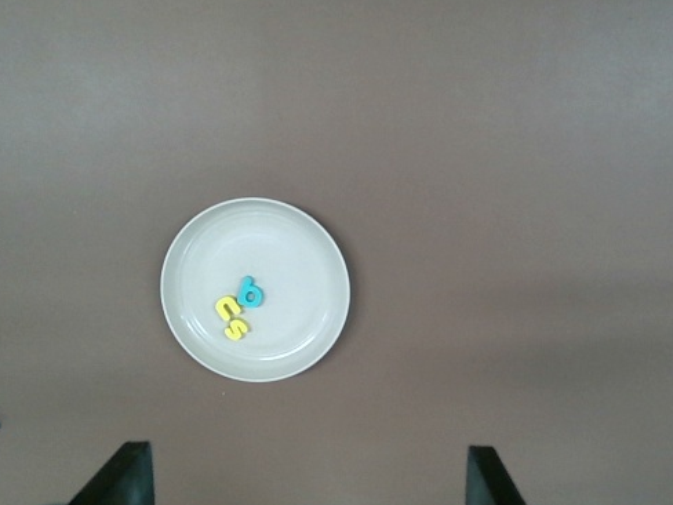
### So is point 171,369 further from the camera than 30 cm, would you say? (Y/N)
Y

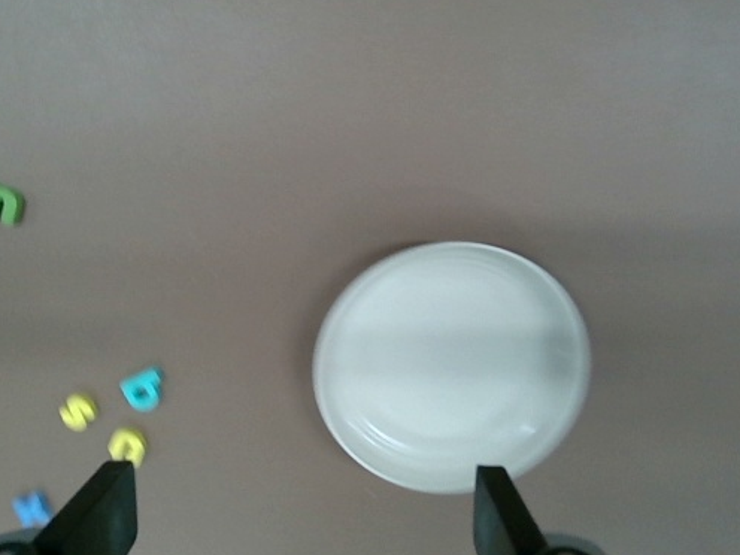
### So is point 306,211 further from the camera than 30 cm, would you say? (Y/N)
Y

